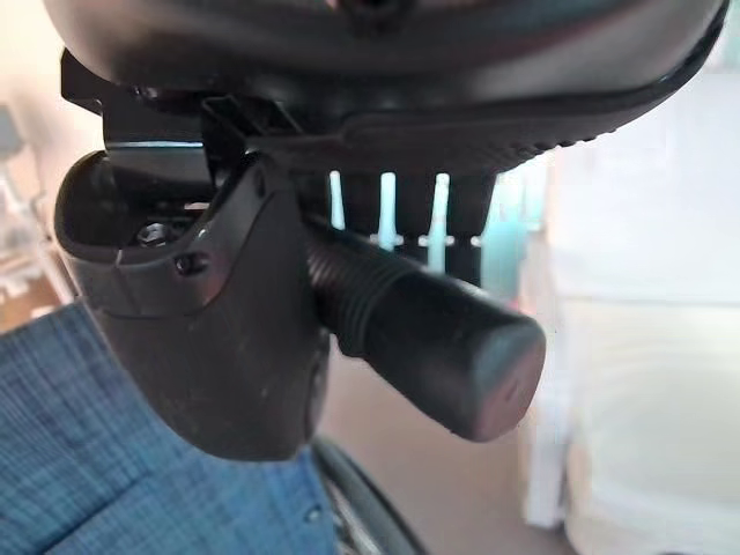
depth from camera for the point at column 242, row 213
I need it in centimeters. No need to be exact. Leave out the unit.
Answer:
6
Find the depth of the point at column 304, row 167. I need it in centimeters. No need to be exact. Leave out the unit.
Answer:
8
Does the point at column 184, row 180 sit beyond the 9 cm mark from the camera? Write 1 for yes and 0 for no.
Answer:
0
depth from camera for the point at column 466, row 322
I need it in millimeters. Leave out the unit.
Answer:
73
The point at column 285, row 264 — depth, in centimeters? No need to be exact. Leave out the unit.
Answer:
7
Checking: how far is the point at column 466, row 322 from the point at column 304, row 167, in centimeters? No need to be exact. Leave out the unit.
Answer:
5
